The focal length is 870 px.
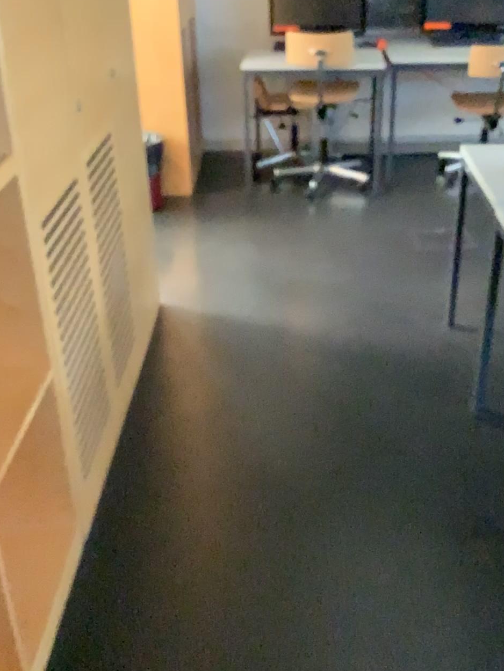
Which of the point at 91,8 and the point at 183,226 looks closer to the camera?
the point at 91,8

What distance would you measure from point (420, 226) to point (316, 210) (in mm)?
637

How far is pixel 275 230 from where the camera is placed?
4.70 metres

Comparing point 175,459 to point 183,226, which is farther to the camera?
point 183,226

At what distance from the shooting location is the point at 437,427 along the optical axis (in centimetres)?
286

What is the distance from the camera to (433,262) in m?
4.23

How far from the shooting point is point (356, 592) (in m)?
2.17

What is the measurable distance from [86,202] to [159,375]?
0.83 meters

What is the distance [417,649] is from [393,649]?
0.18ft

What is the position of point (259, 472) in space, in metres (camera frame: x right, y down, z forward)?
(0.02, 0.42, 2.67)

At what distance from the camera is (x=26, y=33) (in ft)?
6.74

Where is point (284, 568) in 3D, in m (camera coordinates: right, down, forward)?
(0.08, 0.61, 2.27)

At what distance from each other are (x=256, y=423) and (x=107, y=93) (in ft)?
4.02

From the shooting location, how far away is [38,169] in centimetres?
212

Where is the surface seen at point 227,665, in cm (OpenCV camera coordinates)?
(-6, 76, 197)

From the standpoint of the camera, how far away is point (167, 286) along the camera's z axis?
158 inches

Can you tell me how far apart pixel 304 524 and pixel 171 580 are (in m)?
0.42

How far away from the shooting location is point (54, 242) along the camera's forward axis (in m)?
2.20

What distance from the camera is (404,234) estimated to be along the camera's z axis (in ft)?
15.1

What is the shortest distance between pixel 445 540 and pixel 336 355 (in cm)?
115
